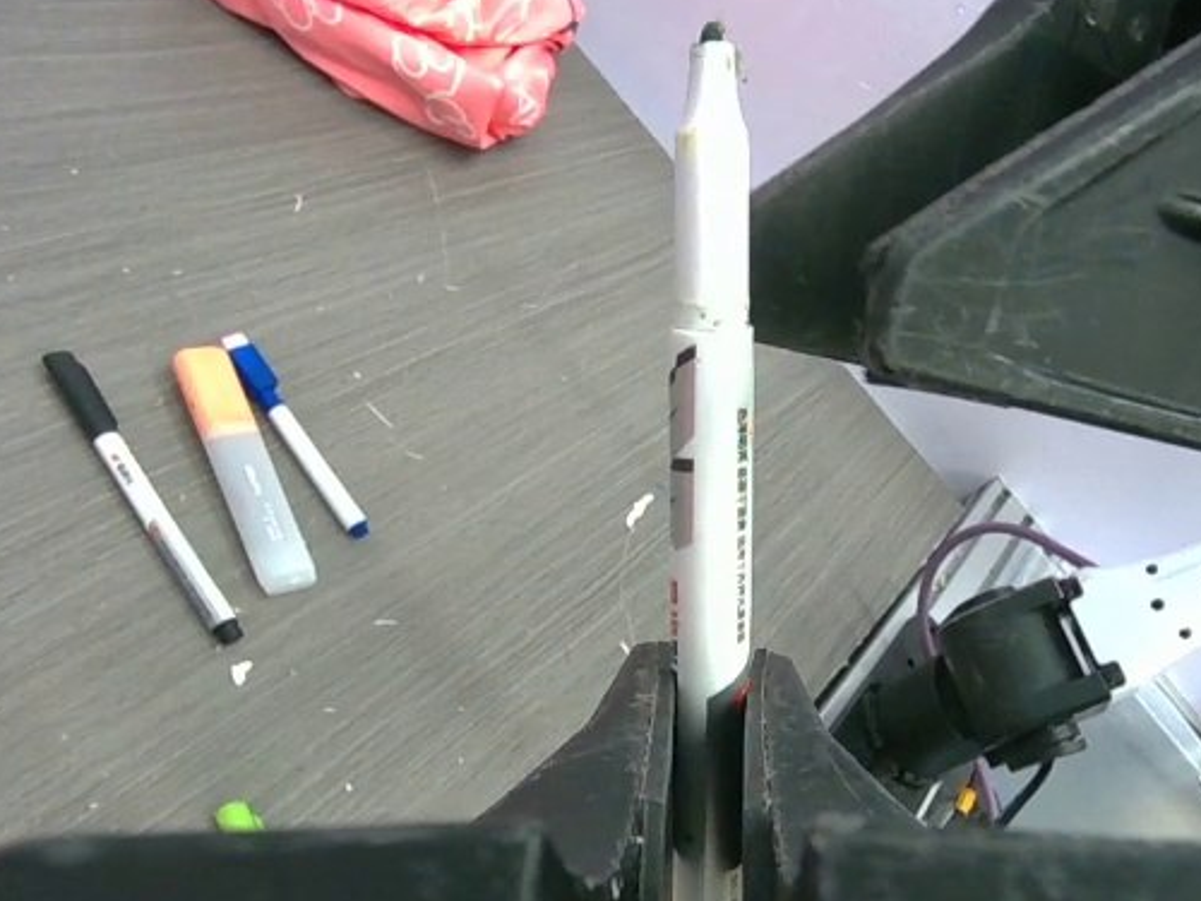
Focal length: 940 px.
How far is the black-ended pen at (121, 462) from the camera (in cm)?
39.1
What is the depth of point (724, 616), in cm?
11.5
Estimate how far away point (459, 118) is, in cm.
56.4
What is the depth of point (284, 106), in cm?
52.9
